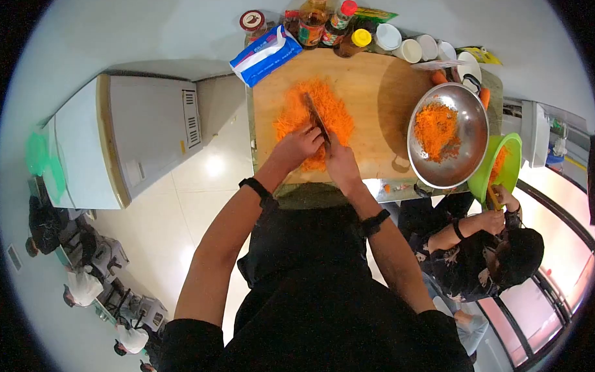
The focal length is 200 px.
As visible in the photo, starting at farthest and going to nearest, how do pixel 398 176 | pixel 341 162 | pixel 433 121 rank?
pixel 398 176, pixel 433 121, pixel 341 162

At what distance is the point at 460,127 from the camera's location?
1.761 ft

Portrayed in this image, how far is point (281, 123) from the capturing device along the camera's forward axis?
0.53 metres

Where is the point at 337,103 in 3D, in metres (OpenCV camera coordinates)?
(0.116, -0.236, 0.529)

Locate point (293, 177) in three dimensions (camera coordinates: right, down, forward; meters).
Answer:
(-0.013, -0.026, 0.619)

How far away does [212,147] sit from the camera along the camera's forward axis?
129.5 cm

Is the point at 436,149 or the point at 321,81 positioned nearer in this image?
the point at 321,81

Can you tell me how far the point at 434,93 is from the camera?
0.50 m

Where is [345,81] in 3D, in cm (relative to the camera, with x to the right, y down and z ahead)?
(13.9, -29.9, 50.8)

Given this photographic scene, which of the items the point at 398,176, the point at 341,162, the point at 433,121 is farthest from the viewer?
the point at 398,176

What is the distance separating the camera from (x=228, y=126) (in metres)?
1.27

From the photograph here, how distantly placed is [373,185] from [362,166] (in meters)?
0.08

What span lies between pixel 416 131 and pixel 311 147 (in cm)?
39.9

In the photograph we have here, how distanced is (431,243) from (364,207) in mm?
569

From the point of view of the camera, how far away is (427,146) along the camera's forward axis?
58.9 cm

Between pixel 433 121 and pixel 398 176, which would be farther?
pixel 398 176

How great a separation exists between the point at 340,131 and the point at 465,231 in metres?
0.65

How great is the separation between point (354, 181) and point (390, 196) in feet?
1.02

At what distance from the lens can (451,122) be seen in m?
0.54

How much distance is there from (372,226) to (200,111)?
1.29 m

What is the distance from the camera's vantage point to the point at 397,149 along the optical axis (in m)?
0.61

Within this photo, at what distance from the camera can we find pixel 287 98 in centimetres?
51.0
